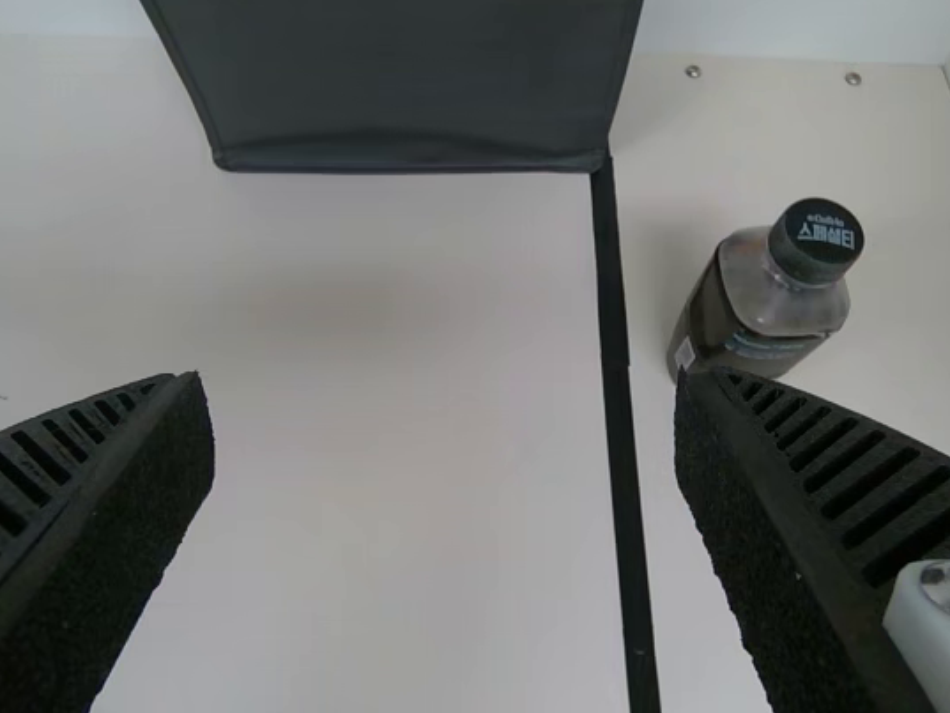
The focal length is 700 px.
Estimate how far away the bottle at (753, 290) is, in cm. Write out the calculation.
Actual span ≈ 7.3 cm
Edge pixels: (706, 267), (834, 331)
Span in the image = √((834 − 706)² + (331 − 267)²) = 143 px
Distance = focal length × actual span ÷ span in the image = 700 × 7.3 ÷ 143 = 35.7 cm
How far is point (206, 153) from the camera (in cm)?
52.9
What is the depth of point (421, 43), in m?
0.416
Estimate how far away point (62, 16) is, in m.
0.560
